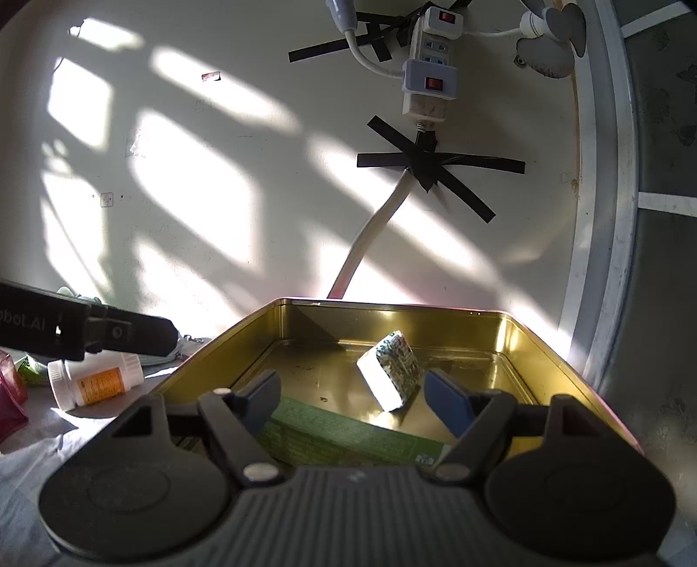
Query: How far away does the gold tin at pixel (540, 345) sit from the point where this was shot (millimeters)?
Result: Roughly 293 mm
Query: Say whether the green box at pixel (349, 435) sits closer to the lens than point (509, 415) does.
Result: Nope
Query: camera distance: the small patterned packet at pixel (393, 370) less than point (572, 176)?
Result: Yep
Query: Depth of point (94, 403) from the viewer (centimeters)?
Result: Roughly 23.7 cm
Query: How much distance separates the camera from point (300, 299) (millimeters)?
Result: Roughly 423 mm
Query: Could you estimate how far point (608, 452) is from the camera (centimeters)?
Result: Roughly 4.8 cm
